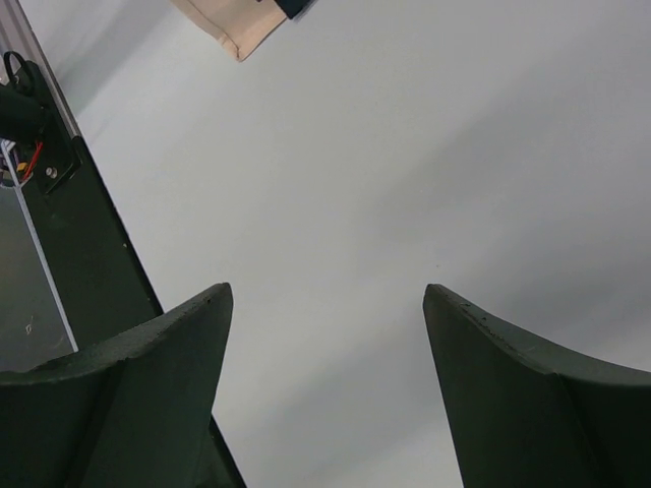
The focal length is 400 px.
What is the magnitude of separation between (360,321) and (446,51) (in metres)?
0.241

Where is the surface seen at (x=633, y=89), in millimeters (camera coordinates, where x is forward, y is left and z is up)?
(280, -216, 111)

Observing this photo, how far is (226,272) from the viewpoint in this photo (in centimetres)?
39.8

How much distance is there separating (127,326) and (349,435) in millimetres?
270

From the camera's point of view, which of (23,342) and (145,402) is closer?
(145,402)

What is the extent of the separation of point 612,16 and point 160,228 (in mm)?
447

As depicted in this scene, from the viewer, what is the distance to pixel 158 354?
0.088 metres

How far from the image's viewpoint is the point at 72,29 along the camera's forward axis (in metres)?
0.532

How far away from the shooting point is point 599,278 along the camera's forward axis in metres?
0.277

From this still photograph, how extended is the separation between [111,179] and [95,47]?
18.7 centimetres

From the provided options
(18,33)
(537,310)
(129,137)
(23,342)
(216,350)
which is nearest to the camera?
(216,350)

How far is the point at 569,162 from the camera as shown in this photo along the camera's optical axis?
0.291 metres

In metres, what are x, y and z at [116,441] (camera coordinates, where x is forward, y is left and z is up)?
(0.071, 0.038, -0.035)

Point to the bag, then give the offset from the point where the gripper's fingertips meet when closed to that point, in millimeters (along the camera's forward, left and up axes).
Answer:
[239, 25], offset (255, 91, 243)

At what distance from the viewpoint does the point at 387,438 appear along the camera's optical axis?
0.322 metres

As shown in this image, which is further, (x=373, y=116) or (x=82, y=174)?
(x=82, y=174)

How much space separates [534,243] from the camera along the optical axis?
29.5cm

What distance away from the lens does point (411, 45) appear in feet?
1.138
